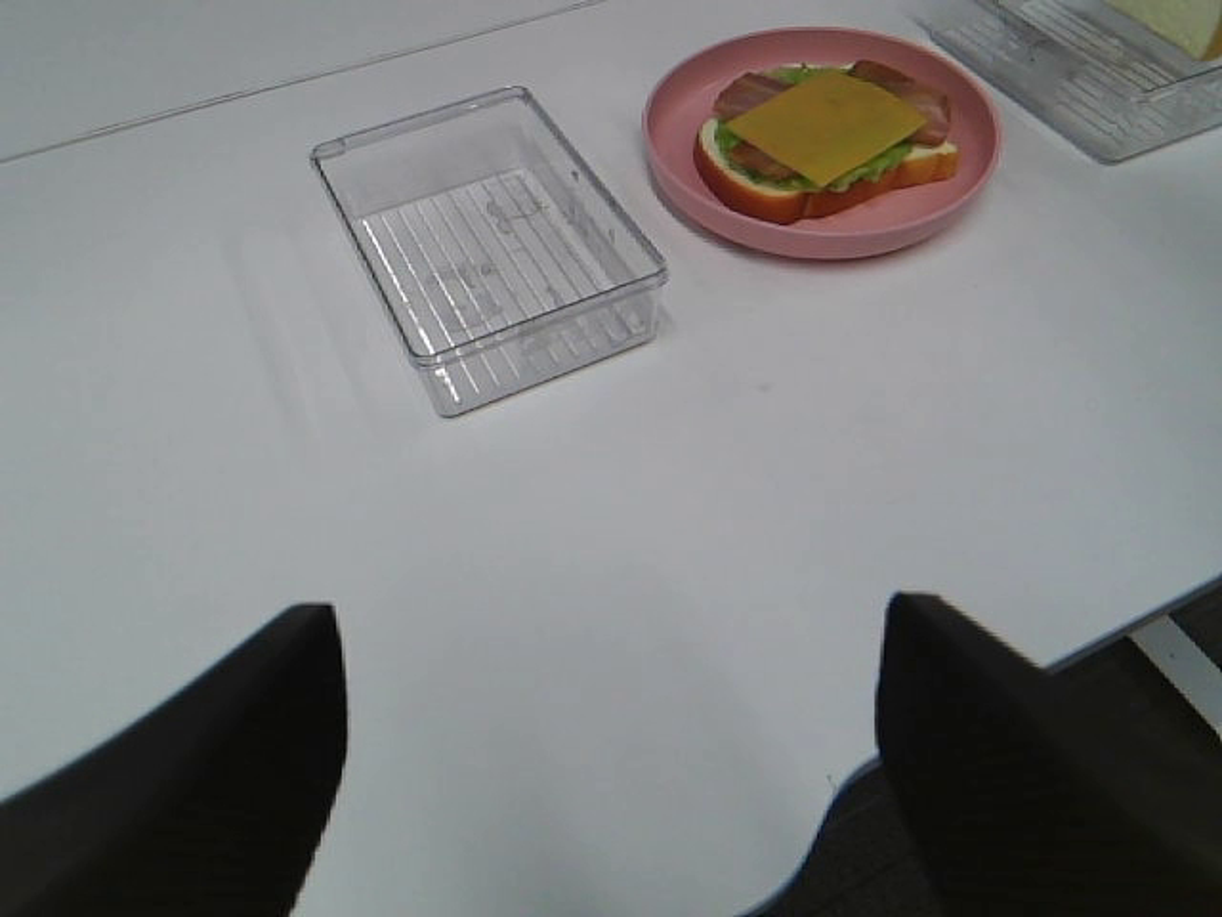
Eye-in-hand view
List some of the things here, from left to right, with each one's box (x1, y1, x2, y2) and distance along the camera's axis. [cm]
- pink plate: [643, 27, 1001, 260], 61.1 cm
- bread slice: [693, 118, 959, 224], 54.1 cm
- sandwich: [693, 61, 959, 224], 54.6 cm
- bacon slice: [712, 73, 790, 120], 58.1 cm
- green lettuce: [714, 65, 913, 193], 56.2 cm
- yellow cheese slice: [726, 69, 924, 185], 55.6 cm
- bacon slice: [726, 141, 798, 180], 54.8 cm
- bacon slice: [848, 59, 951, 145], 57.0 cm

